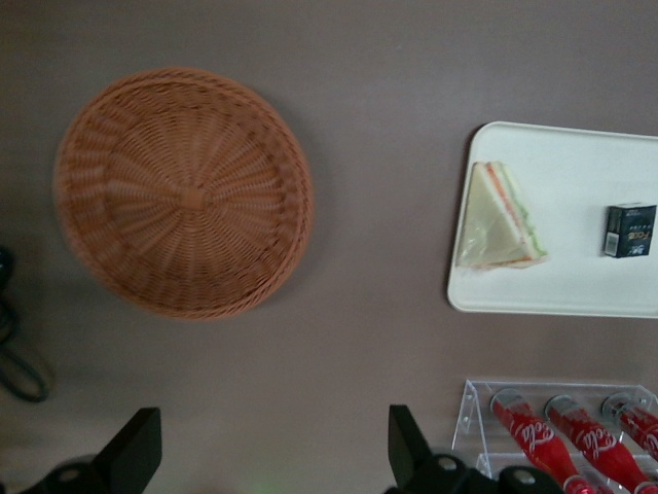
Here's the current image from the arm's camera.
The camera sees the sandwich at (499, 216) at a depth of 49.1 centimetres.
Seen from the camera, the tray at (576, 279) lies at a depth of 59.5 centimetres.
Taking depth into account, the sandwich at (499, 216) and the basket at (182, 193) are 39.5 centimetres apart.
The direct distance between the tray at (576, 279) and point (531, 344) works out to 12.0 centimetres.
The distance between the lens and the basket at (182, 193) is 49.8 centimetres.
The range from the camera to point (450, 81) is 50.5 centimetres.
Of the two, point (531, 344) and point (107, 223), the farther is point (531, 344).
